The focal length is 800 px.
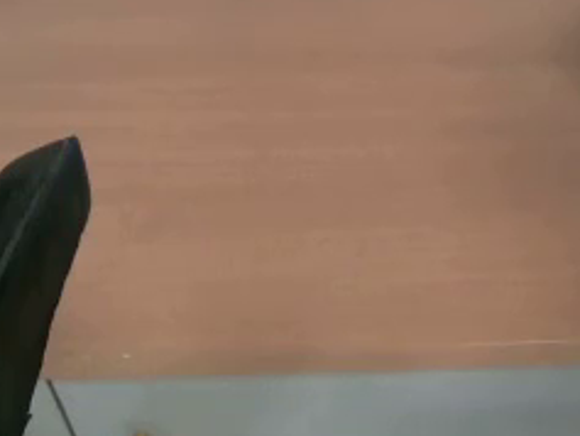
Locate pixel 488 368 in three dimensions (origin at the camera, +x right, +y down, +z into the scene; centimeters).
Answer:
(10.0, 7.5, 39.4)

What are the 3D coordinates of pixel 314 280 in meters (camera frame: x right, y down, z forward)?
(0.014, 0.032, 0.418)

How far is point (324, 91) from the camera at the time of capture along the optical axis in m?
0.545

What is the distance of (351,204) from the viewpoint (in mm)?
460

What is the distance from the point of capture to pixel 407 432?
447 mm

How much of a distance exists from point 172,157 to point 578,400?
276 mm

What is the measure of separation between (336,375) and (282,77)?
0.242 m

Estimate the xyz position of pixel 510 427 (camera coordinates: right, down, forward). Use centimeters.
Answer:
(12.5, 11.8, 44.7)

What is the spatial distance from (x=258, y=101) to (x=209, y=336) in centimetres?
20.0

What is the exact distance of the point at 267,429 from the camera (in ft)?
1.439

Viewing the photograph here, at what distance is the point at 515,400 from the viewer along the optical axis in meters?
0.424

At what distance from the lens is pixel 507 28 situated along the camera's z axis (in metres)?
0.599

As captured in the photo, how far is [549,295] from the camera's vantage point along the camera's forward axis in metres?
0.403

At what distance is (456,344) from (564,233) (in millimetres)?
102

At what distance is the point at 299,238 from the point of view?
44.1 centimetres

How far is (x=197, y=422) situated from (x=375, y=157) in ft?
0.617

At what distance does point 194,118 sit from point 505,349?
25.4 cm

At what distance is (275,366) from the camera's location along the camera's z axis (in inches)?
14.95
